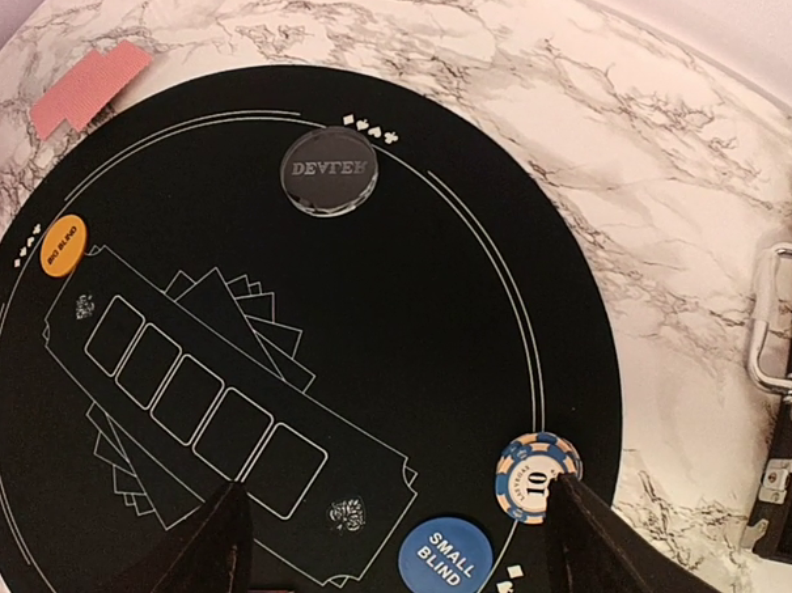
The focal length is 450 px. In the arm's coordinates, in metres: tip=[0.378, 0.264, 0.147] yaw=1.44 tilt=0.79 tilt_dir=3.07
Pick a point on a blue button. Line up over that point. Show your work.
Blue button: at (445, 560)
Where the gripper would land: (412, 463)
Offset right in the picture ≈ 0.017 m
Offset up in the picture ≈ -0.053 m
Picture right, in the arm's axes = (cos(yaw), sin(yaw)) = (cos(1.44), sin(1.44)) = (0.130, 0.991)
Picture up, in the arm's axes = (-sin(yaw), cos(yaw)) = (-0.991, 0.130)
Move = offset right × picture right + offset up × picture up = 0.017 × (0.130, 0.991) + (-0.053) × (-0.991, 0.130) = (0.055, 0.010) m
Target = tip + move = (0.378, 0.264) + (0.055, 0.010) = (0.433, 0.274) m
Distance to move = √(0.055² + 0.010²) = 0.056 m
Lined up to begin with (within 0.02 m)? 0.056 ≥ 0.02, so no
